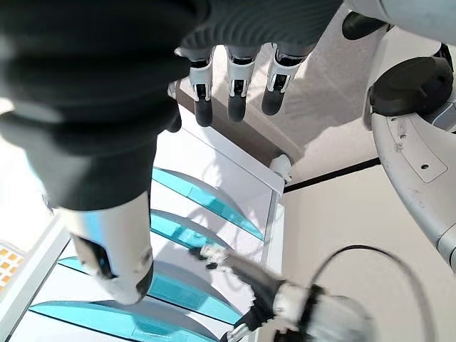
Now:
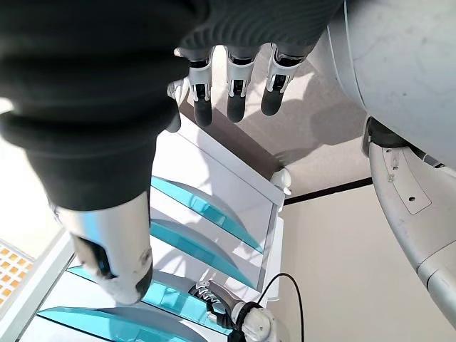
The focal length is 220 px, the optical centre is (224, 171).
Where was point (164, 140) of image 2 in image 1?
hidden
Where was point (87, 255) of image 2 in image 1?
on the gripper
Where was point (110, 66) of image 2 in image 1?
on the gripper
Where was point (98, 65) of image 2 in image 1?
on the gripper
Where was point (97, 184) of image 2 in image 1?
on the gripper
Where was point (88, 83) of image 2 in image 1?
on the gripper
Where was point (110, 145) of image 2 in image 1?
on the gripper
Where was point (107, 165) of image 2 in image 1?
on the gripper
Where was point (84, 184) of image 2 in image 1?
on the gripper
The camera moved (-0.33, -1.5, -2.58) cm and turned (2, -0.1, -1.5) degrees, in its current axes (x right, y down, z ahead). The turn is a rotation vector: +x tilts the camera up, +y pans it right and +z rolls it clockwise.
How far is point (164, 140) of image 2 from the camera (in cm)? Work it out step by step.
In image 1: hidden, so can't triangulate
Estimated depth: about 64.2 cm
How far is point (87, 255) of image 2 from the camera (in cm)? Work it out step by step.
In image 1: it moves with the camera, so can't triangulate
Estimated depth: about 6.4 cm
